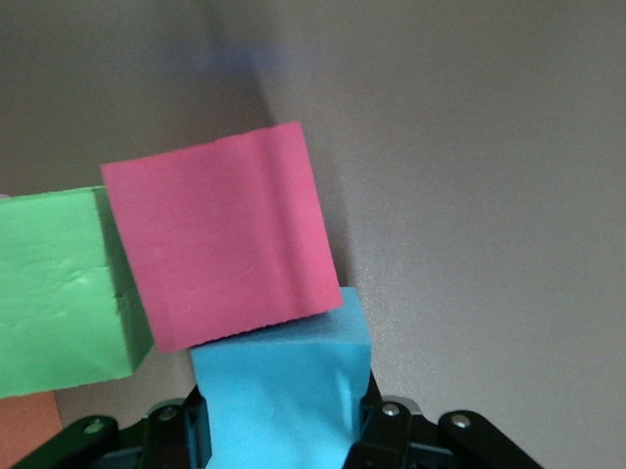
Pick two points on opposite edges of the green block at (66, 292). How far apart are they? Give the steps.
Real span ≈ 5.5 cm
Edge pixels: (52, 192), (79, 385)
Span in the image = √((79 - 52)² + (385 - 192)²) = 195 px
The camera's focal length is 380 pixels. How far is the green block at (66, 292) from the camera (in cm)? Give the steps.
Distance = focal length × real span / span in the image = 380 × 5.5 / 195 = 10.7 cm
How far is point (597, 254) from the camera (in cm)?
19.3
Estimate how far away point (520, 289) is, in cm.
19.0
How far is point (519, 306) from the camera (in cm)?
19.1
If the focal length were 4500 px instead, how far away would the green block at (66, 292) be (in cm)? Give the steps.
Distance = focal length × real span / span in the image = 4500 × 5.5 / 195 = 126.9 cm
